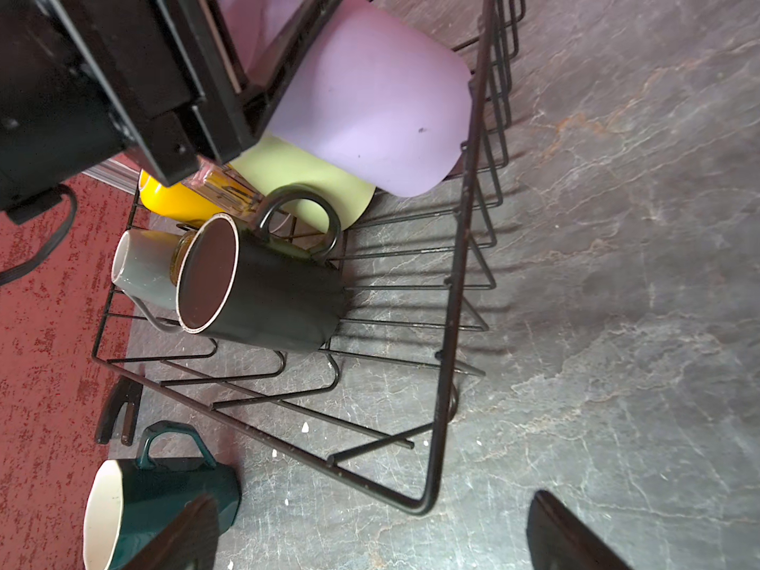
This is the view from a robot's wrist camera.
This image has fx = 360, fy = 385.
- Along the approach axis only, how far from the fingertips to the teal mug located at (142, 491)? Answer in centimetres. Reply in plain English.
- The forward distance from the fingertips along the tool axis to the teal mug located at (142, 491) is 13.6 cm.
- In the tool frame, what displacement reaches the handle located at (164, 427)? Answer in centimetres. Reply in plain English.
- Measured from the fingertips in the gripper's frame, the handle located at (164, 427) lies 18.1 cm left, 13.7 cm down and 17.4 cm forward.
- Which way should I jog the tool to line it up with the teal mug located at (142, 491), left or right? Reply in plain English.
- The side of the gripper that the teal mug located at (142, 491) is on is the left.
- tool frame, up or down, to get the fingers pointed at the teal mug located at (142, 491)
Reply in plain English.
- In the gripper's frame, the vertical direction toward the teal mug located at (142, 491) is down.
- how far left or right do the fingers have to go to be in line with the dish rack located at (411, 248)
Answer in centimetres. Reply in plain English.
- For the fingers to line up with the dish rack, the hand should shift 3.4 cm right.
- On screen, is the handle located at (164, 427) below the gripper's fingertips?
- No.
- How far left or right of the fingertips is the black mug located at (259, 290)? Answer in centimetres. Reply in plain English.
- The lateral offset of the black mug located at (259, 290) from the gripper fingertips is 7.1 cm left.
